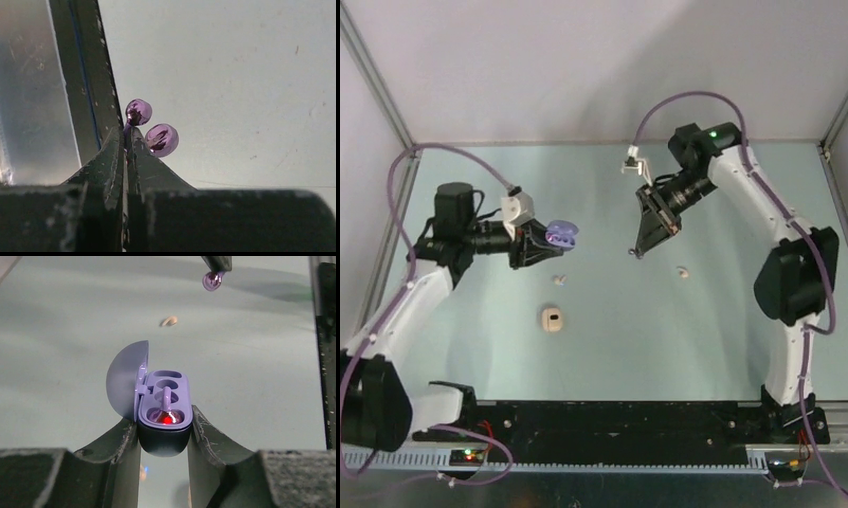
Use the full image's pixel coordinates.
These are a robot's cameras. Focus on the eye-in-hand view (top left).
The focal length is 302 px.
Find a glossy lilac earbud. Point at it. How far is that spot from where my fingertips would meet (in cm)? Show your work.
Where the fingertips would meet: pixel (127, 133), depth ≈ 14.9 cm
Glossy lilac earbud: pixel (161, 140), depth ≈ 14.5 cm
Ahead = object depth − fingertip depth = 14.5 − 14.9 = -0.4 cm
Right of the fingertips ≈ 1.6 cm
Down from the fingertips ≈ 0.3 cm
Straight-line distance = √(ahead² + right² + down²) = √((-0.4)² + 1.6² + 0.3²) = 1.7 cm
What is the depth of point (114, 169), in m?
0.091
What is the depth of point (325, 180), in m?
0.254
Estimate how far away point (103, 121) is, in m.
0.461
